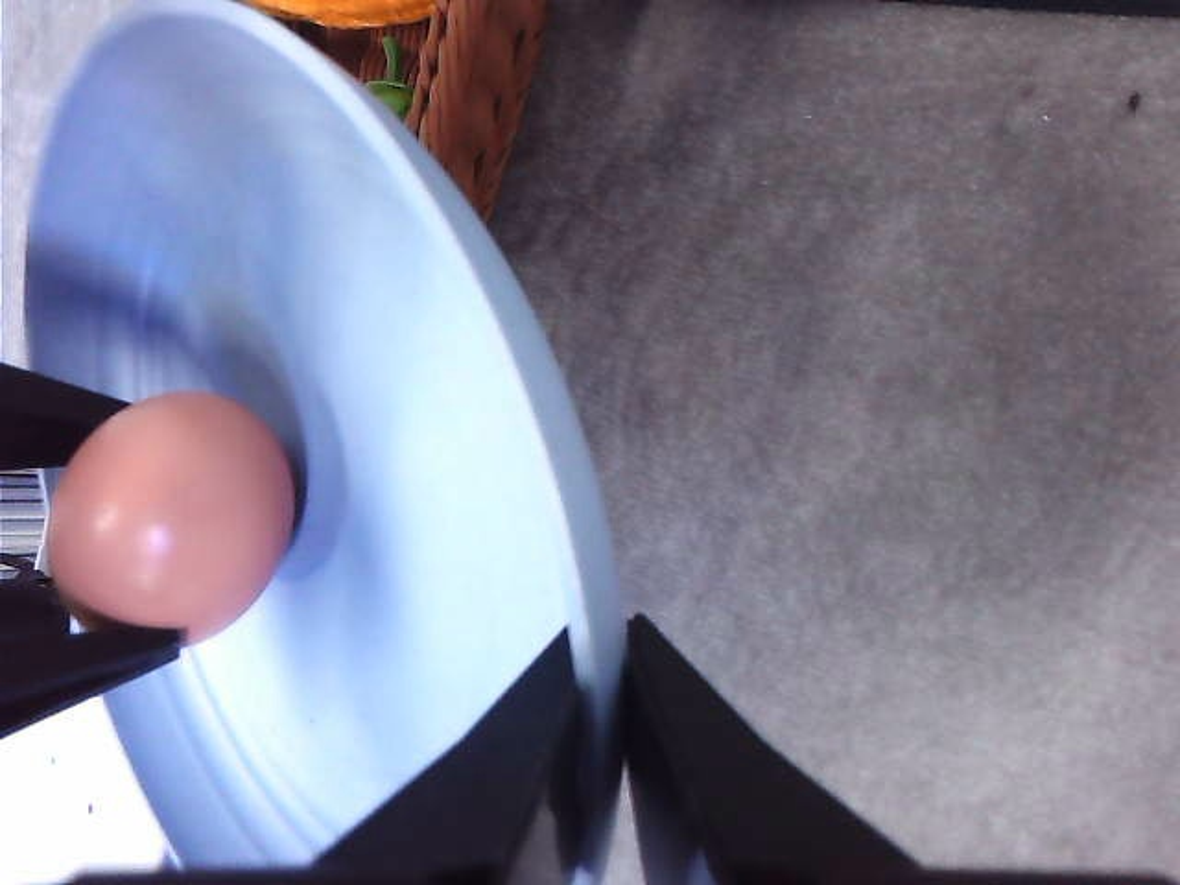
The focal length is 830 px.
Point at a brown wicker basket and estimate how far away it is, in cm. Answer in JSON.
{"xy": [469, 56], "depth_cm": 24.1}
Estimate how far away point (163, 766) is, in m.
0.20
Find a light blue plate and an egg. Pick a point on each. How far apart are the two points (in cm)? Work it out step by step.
Light blue plate: pixel (247, 235), depth ≈ 16.8 cm
Egg: pixel (174, 498), depth ≈ 16.1 cm
Gap in the image plane ≈ 5.3 cm
Depth gap = 16.8 − 16.1 = 0.7 cm
Distance = √(gap in the image plane² + depth gap²) = √(5.3² + 0.7²) = 5.3 cm
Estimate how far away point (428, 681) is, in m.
0.16
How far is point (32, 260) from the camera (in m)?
0.19
